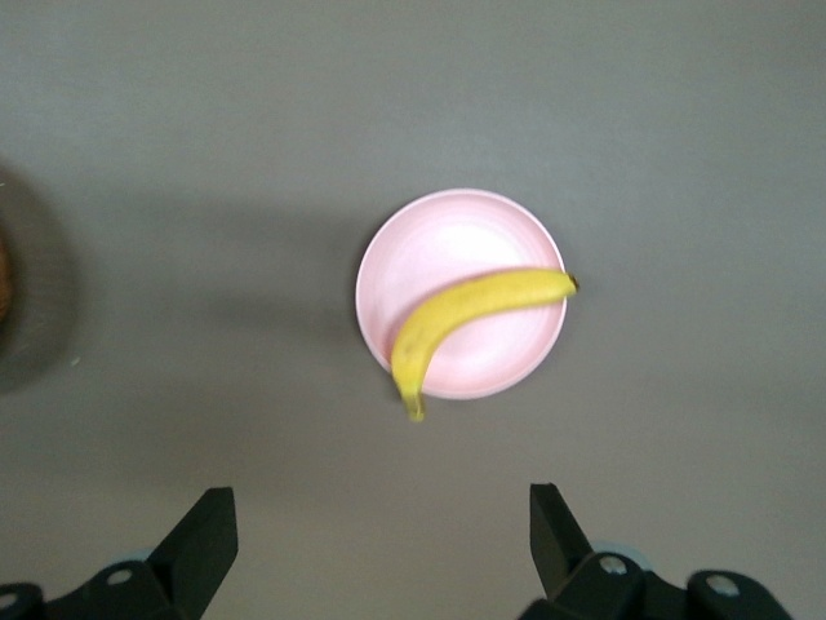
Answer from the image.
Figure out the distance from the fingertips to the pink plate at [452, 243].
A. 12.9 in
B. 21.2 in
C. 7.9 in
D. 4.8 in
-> A
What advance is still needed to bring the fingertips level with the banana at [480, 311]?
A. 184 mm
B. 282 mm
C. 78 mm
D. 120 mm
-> B
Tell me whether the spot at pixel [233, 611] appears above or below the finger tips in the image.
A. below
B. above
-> A
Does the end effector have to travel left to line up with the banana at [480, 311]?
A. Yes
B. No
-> B
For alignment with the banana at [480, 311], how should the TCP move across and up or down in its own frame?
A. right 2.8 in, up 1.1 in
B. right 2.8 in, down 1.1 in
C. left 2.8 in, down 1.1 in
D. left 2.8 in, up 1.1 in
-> A
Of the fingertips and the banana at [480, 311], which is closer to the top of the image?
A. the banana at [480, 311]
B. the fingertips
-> A
